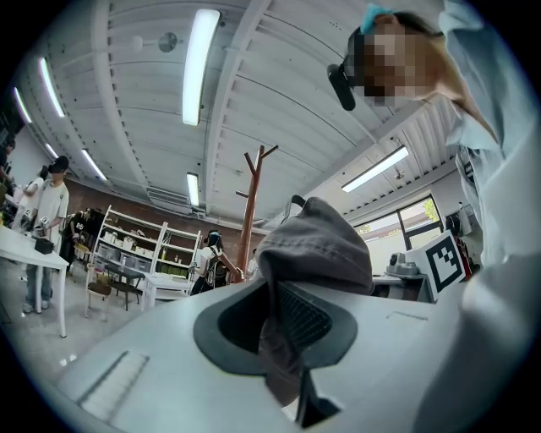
> Does the camera see point x=259, y=227 from a shorter distance than point x=220, y=133?
No.
> Find the depth of point x=191, y=211. [cm] Digits only.
353
> Range to point x=387, y=184? [cm] Digits only.
220
> Based on this photo, what's the distance between point x=259, y=227 and point x=387, y=184? [cm] Digits only.
386
> Estimate how far from the lens point x=258, y=138 is. [cm] Digits only.
171
> What depth would a depth sensor at the camera report for point x=204, y=109? [cm] Digits only.
129
> Judge whether point x=277, y=180 lies more than 600 cm away from the camera.
No.
